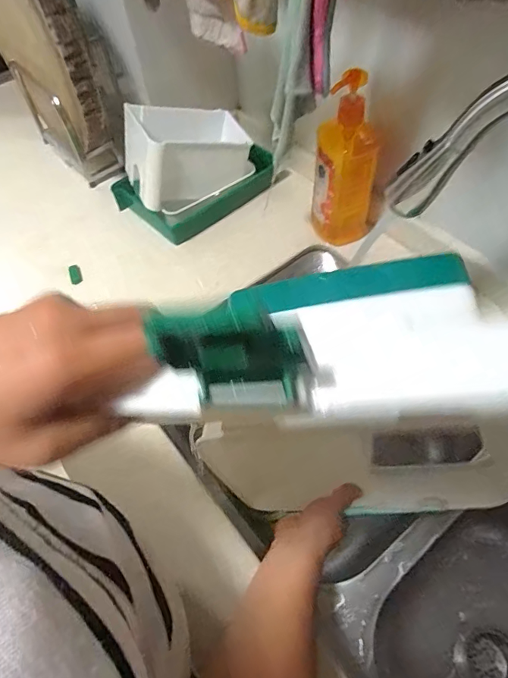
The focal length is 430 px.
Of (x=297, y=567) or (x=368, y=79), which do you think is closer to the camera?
(x=297, y=567)

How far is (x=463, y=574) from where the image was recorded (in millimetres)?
636

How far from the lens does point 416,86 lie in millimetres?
547

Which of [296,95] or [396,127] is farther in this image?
[396,127]

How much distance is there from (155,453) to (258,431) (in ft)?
0.592

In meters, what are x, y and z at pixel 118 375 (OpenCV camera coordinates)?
(-0.061, 0.016, 0.194)

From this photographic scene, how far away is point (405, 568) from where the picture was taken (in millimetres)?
486

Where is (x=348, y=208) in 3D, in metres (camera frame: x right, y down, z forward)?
(0.148, -0.203, 0.678)

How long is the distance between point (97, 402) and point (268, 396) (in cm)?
7.9

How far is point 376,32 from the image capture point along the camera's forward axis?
53.5 centimetres

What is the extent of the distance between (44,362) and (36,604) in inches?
4.24

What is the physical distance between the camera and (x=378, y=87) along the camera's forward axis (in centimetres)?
57.4

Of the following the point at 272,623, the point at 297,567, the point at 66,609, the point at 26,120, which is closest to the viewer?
the point at 66,609

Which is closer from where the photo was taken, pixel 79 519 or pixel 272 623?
pixel 79 519

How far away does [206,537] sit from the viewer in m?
0.488

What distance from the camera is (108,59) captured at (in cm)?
92.7

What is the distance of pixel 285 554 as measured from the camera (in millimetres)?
447

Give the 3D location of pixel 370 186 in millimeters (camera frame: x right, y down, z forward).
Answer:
(173, -227, 645)

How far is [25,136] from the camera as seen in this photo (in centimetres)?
103.8

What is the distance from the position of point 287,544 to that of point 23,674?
1.080ft

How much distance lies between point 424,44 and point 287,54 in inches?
7.05

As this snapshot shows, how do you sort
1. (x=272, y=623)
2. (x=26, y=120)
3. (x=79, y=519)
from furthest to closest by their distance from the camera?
1. (x=26, y=120)
2. (x=272, y=623)
3. (x=79, y=519)

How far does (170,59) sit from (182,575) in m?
0.980
